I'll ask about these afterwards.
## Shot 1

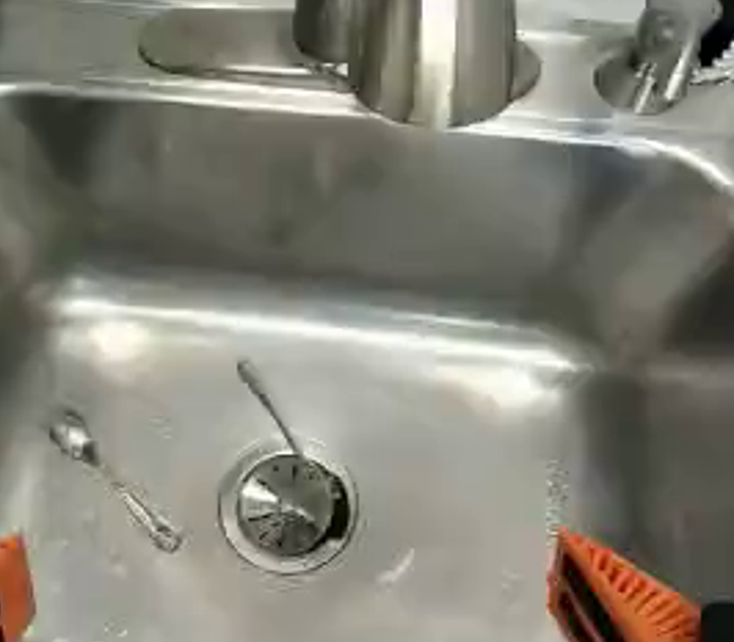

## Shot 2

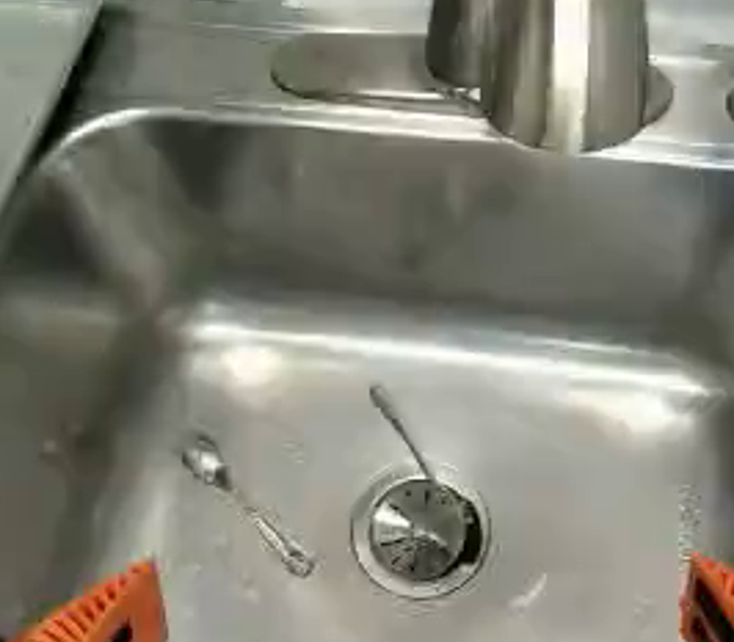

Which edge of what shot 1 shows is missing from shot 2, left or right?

right

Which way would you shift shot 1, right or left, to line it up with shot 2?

right

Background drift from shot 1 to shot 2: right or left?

right

